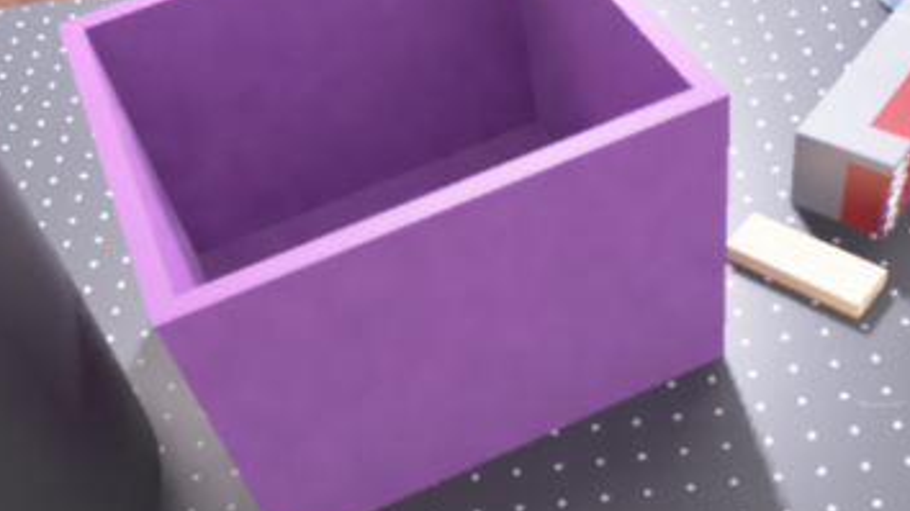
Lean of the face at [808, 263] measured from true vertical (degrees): 89 deg
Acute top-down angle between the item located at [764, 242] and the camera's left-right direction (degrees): 41 deg
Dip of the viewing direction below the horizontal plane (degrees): 46 deg
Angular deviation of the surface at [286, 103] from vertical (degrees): 0 deg
